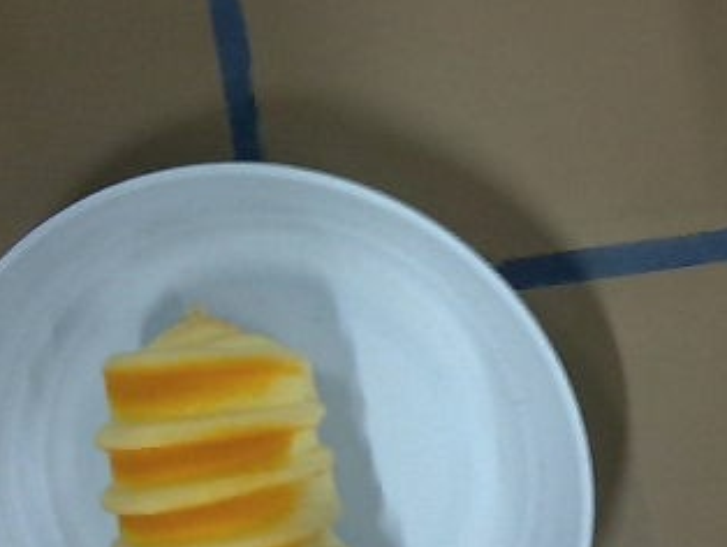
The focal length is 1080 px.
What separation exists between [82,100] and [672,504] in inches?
8.62

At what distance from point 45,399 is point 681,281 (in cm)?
20.0

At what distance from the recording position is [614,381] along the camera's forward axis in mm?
327

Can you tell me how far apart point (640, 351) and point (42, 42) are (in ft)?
0.664

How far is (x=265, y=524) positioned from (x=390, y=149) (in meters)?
0.112

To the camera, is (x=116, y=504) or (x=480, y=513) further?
(x=480, y=513)

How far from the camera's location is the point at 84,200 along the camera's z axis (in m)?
0.314

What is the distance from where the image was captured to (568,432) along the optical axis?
30.9 cm

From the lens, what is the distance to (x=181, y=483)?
0.998 feet

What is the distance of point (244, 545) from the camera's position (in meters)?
0.306

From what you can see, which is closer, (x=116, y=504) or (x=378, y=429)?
(x=116, y=504)

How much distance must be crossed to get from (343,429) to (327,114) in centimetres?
9.8

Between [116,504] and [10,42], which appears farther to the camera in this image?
[10,42]

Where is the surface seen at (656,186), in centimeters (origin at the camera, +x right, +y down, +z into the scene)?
(8.7, -2.5, 31.1)

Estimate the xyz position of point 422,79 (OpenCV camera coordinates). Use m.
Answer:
(0.017, -0.057, 0.317)

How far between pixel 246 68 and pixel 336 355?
9.1 cm

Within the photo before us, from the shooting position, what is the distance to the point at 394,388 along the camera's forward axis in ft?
1.105

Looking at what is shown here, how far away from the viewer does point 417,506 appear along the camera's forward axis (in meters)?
0.344

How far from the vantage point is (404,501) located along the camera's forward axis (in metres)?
0.345

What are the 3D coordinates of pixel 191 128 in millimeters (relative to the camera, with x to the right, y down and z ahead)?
(-51, -44, 333)

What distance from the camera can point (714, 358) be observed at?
12.57 inches
